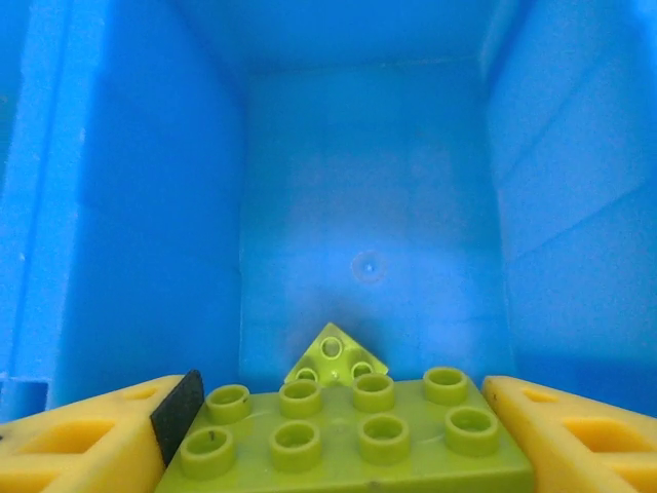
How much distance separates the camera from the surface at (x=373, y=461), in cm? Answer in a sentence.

The surface at (x=373, y=461) is at a depth of 6.6cm.

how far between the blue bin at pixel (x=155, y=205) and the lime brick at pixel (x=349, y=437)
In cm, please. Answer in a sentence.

The segment joining the blue bin at pixel (x=155, y=205) and the lime brick at pixel (x=349, y=437) has a length of 9.7cm.

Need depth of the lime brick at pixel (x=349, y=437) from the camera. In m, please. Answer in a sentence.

Measured from the camera, the lime brick at pixel (x=349, y=437) is 0.073m away.

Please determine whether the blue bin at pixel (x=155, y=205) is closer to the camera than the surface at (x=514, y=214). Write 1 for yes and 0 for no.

1

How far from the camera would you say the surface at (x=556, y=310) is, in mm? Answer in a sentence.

From the lens, the surface at (x=556, y=310) is about 136mm away.

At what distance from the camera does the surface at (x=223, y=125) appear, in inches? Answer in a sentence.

The estimated depth of the surface at (x=223, y=125) from the camera is 7.5in.

